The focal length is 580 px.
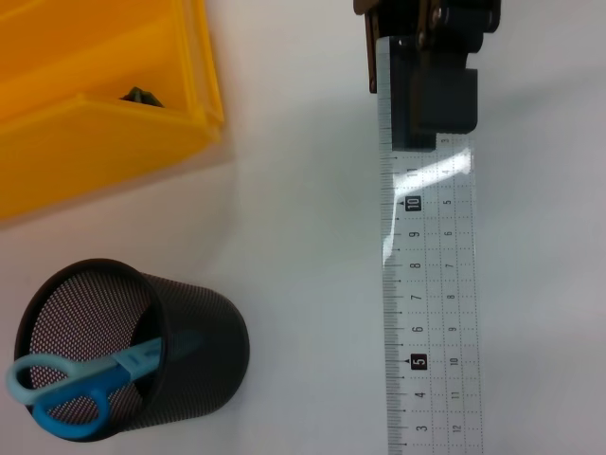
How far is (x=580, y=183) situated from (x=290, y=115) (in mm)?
176

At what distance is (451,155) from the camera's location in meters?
0.237

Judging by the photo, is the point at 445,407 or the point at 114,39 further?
the point at 114,39

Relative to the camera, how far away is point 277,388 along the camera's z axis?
339mm

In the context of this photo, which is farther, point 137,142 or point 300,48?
point 300,48

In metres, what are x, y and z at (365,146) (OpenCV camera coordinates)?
(0.042, -0.051, 0.356)

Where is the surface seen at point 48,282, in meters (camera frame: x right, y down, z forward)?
(-0.119, 0.025, 0.279)

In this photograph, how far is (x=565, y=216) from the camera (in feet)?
1.023

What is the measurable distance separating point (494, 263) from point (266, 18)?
22.3 centimetres

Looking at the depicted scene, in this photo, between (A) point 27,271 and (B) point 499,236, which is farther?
(A) point 27,271

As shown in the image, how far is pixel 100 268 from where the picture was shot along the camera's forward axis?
0.906ft

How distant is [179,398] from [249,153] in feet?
0.553

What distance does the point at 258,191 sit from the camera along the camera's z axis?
371mm

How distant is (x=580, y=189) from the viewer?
1.026ft

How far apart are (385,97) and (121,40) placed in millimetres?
261

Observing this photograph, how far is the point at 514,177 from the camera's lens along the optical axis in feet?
1.065

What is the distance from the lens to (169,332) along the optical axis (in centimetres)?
26.0
